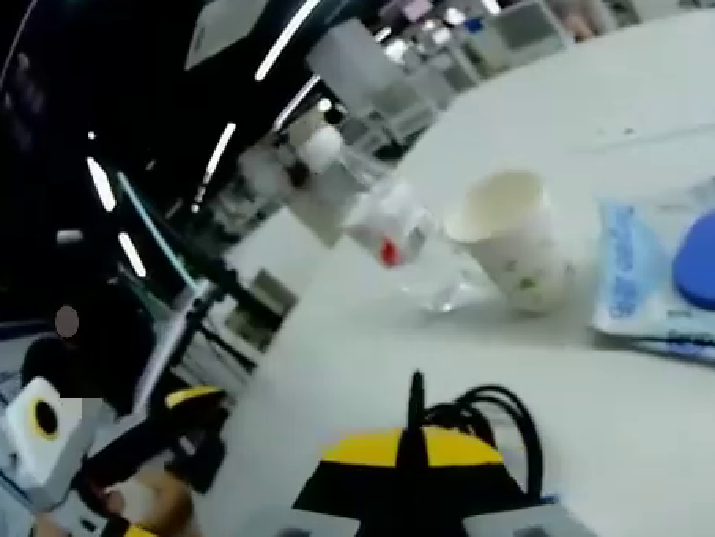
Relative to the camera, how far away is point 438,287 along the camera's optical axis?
0.269 metres

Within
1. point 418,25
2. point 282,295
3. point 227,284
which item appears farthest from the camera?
point 418,25

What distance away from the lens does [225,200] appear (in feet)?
17.101

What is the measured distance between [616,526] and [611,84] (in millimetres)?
529

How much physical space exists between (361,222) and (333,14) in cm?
574.9

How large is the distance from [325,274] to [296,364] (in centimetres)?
19.3

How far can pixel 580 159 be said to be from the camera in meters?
0.277

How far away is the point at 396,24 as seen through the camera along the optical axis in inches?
107.50

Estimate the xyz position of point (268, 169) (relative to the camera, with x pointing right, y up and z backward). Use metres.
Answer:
(-1.459, 1.584, -5.094)

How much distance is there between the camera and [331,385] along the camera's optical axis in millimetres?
332

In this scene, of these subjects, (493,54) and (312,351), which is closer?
(312,351)

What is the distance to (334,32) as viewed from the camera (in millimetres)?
4481

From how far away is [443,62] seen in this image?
115.87 inches

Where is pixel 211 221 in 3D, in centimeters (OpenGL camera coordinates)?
(-244.2, 78.9, -516.5)

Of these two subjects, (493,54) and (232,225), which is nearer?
(493,54)

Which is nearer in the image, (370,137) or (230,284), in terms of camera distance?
(230,284)

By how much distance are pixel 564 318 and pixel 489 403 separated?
74mm

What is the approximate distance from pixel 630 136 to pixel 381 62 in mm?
5460

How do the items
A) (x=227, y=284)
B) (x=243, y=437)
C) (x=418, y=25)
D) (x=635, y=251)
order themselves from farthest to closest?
(x=418, y=25)
(x=227, y=284)
(x=243, y=437)
(x=635, y=251)

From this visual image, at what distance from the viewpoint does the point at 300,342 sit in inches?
18.29

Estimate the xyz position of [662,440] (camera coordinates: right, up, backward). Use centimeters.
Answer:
(13.7, -8.0, -8.9)

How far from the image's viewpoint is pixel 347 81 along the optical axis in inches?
191.19

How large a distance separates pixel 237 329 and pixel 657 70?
196.5 centimetres
